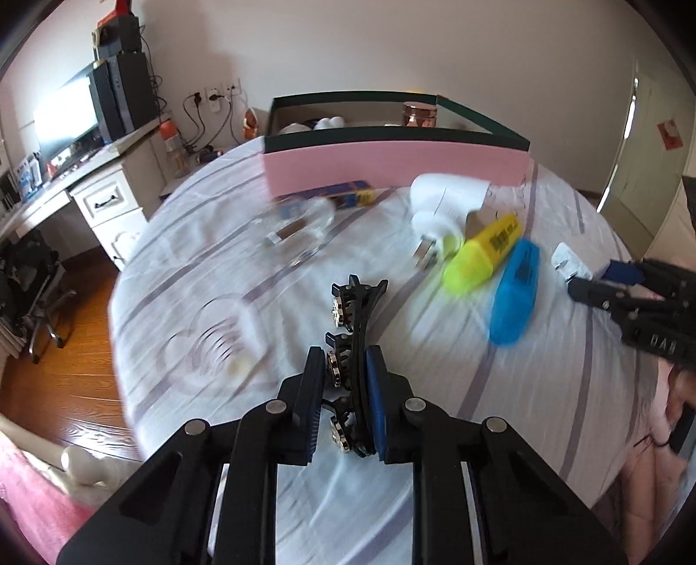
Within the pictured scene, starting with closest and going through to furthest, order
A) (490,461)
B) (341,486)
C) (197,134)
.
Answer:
(490,461) → (341,486) → (197,134)

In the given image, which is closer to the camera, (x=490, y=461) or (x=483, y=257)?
(x=490, y=461)

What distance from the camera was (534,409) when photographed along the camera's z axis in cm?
9.6

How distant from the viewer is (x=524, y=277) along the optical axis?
13.7 centimetres

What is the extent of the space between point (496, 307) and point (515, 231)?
8.9cm

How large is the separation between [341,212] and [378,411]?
161 mm

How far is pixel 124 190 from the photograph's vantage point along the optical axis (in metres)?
0.658

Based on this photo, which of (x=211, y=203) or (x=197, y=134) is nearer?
(x=211, y=203)

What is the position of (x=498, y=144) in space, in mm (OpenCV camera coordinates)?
(159, -144, 210)

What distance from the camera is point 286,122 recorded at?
35.4cm

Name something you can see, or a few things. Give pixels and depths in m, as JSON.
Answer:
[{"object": "table", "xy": [435, 369], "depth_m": 0.117}, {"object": "hair clip", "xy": [353, 343], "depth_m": 0.119}]

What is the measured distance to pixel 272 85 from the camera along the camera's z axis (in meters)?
0.960

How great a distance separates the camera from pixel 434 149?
20.9cm

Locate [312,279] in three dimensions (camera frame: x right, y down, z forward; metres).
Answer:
(-0.017, -0.004, 0.157)

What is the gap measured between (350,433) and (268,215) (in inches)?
6.72

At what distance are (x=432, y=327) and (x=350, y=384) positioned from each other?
54 millimetres

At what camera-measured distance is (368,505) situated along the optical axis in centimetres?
7.8

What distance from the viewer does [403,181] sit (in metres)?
0.230
